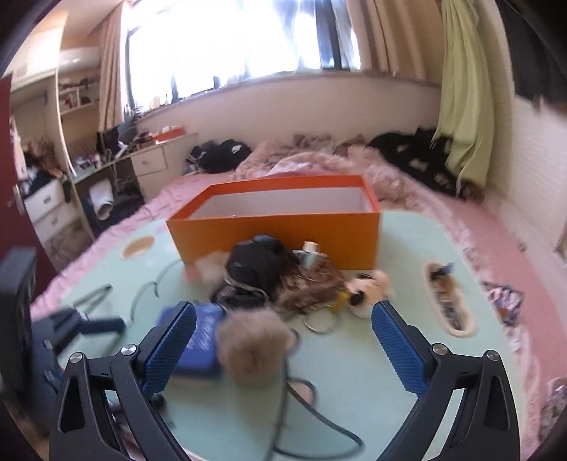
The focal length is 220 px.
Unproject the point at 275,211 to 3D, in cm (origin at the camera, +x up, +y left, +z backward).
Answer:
(4.5, 1.2, -33.8)

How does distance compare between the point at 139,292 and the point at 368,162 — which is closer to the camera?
the point at 139,292

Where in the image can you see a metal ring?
(321, 325)

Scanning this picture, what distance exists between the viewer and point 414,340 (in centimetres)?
6.6

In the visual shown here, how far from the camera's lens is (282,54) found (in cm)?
111.5

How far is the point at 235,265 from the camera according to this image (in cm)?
18.5

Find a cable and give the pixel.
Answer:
(319, 413)

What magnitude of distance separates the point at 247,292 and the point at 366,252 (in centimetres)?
12.2

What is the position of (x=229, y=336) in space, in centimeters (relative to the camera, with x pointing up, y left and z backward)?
(-5.7, 3.2, -11.8)

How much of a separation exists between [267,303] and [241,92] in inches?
60.90

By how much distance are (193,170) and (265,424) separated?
157.1cm

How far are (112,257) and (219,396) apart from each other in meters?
0.35

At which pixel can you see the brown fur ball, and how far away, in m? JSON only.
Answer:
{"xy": [253, 349], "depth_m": 0.115}

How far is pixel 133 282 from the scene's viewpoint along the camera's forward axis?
24.9cm

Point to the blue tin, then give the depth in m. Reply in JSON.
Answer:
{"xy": [202, 340], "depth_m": 0.144}

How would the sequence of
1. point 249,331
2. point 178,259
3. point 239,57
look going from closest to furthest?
point 249,331
point 178,259
point 239,57

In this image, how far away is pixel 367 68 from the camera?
85.3 cm

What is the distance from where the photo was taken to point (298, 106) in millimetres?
1224

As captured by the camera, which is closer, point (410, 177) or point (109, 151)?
point (410, 177)

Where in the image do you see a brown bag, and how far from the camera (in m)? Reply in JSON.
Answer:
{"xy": [312, 284], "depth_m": 0.188}

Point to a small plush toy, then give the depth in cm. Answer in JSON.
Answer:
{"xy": [369, 287], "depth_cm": 15.7}

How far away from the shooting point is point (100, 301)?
21.5 centimetres

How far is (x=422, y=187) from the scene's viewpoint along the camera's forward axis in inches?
29.17
